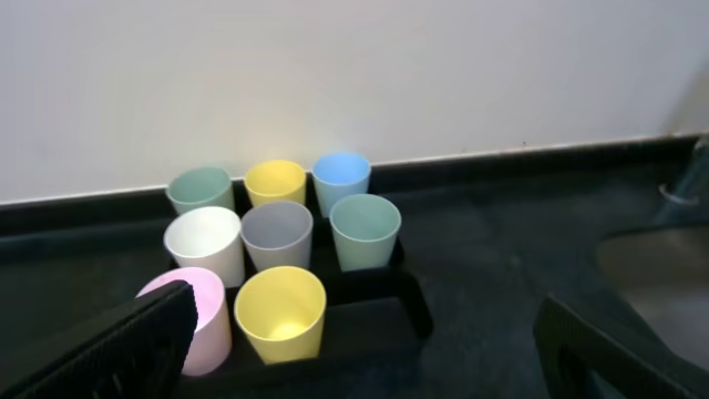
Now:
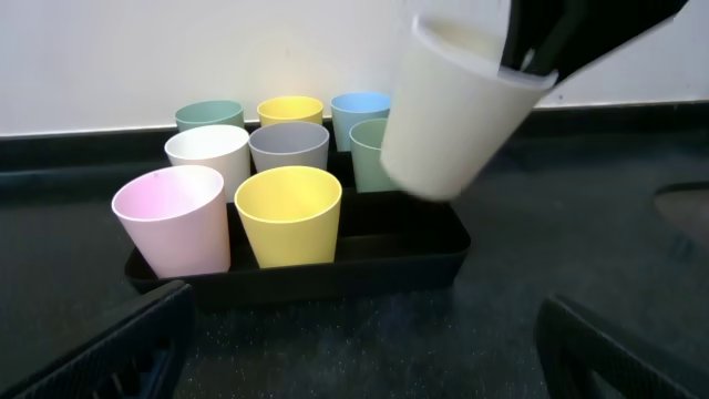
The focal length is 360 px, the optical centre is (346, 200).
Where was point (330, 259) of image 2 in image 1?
[317, 351]
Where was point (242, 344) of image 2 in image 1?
out of view
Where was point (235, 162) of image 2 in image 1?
[230, 254]
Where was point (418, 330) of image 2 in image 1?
out of view
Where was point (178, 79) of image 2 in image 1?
[167, 149]
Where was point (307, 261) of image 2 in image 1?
[299, 356]
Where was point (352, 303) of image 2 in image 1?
[337, 378]
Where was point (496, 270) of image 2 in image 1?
[457, 338]
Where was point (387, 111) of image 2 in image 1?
[364, 181]
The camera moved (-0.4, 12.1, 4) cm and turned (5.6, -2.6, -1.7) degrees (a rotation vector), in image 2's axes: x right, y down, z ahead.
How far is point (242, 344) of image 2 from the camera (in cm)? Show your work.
Same point in image 1: out of view, so can't triangulate
Depth ≈ 25.2 cm
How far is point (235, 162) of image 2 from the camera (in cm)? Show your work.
Same point in image 1: (230, 254)
Lens distortion: small
Corrected for the turn = (230, 254) rotated by (-5.6, 2.6, 1.7) degrees = (244, 286)
Disparity in y = 286 - 162 = 124 px
Pixels from centre = 286 - 200 = 86 px
Depth = (focal length * move down - pixels from centre * move ahead) / disparity = (360 * 12.1 - 86 * 4) / 124 = (4356 - 344) / 124 = 4012 / 124 = 32.4 cm
